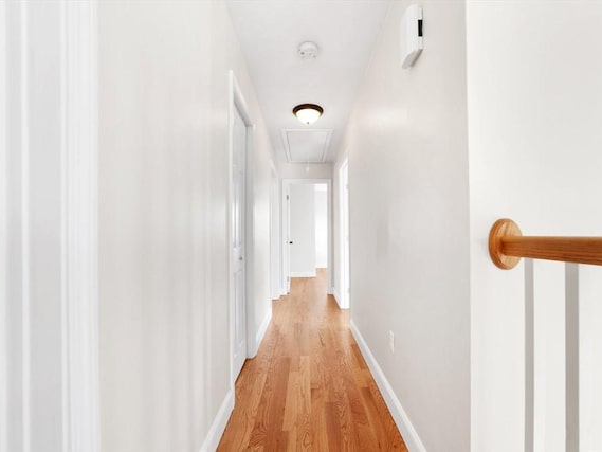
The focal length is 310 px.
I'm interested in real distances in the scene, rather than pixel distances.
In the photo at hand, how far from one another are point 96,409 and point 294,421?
1.41 meters

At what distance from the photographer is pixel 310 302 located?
195 inches

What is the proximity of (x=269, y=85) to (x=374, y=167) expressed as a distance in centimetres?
134

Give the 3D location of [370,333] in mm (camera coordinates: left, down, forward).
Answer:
(-561, 860, 2486)

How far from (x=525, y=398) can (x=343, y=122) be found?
3470 millimetres

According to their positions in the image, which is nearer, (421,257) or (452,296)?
(452,296)

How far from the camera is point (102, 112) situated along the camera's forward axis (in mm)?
737

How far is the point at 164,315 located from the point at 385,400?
155 cm

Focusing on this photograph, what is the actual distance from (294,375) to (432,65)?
2.22m

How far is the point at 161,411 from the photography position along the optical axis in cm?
103

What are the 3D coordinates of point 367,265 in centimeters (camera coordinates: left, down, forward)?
(-57, 33, 264)

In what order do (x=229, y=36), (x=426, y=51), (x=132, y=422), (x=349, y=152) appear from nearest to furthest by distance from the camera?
(x=132, y=422)
(x=426, y=51)
(x=229, y=36)
(x=349, y=152)

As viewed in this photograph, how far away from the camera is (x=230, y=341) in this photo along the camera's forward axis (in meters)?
1.95

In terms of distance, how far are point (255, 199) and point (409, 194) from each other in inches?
65.7

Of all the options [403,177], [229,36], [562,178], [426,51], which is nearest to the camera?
[562,178]

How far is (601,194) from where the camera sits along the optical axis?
113 centimetres

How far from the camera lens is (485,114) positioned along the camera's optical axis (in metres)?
1.01

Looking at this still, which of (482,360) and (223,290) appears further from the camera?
(223,290)

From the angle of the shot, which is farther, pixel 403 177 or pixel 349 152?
pixel 349 152

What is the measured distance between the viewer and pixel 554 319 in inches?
41.3

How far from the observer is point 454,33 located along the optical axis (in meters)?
1.06

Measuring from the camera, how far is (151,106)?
3.23 feet

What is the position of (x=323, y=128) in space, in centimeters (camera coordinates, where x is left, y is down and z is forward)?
(-30, -127, 409)
